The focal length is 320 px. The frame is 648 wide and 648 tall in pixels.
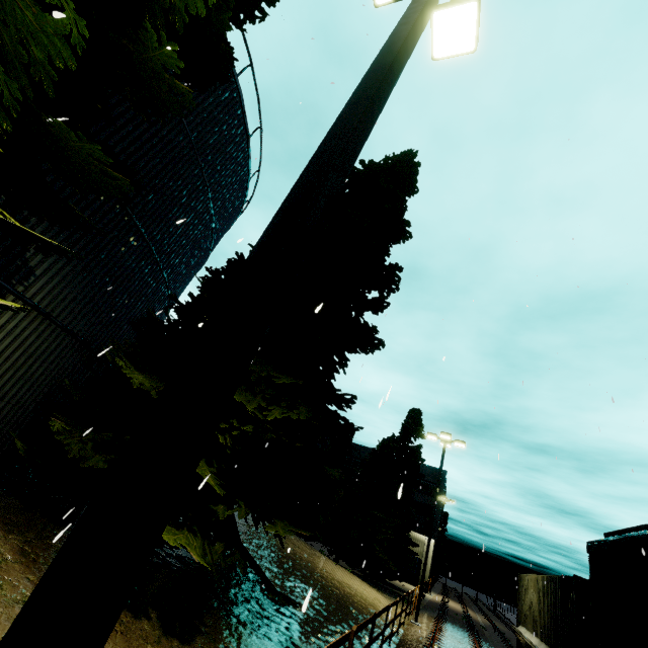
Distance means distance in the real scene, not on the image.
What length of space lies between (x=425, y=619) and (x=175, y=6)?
2746 cm

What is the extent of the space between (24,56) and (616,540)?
13.2 m

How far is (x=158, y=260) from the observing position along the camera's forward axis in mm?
9875

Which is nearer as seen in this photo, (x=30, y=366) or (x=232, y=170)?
(x=30, y=366)

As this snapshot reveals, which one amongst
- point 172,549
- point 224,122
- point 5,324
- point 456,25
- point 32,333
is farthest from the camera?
point 224,122

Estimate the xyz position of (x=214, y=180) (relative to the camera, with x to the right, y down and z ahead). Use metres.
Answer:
(-3.82, -4.98, 11.26)

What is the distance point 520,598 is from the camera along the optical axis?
1891 centimetres

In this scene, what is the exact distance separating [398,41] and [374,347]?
7.69 meters

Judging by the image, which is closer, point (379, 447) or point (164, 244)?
point (164, 244)

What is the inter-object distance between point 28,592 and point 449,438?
69.2 feet

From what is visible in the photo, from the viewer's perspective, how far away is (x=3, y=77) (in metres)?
2.21

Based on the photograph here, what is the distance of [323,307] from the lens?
10.1 meters

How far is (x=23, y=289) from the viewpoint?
650cm

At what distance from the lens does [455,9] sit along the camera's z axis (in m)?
4.93

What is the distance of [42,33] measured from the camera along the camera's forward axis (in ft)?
8.52

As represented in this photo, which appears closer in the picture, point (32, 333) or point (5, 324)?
point (5, 324)

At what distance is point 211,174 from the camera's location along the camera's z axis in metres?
11.0

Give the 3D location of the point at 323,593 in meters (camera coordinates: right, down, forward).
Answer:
(-0.02, 9.95, 11.95)

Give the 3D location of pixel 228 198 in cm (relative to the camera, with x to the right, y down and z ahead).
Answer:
(-380, -497, 1287)

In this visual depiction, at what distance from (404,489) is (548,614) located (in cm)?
1344

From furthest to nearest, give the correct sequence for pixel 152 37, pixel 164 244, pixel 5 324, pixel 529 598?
pixel 529 598 → pixel 164 244 → pixel 5 324 → pixel 152 37

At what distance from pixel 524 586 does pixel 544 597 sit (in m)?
5.08

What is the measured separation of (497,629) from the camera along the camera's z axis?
2783 centimetres
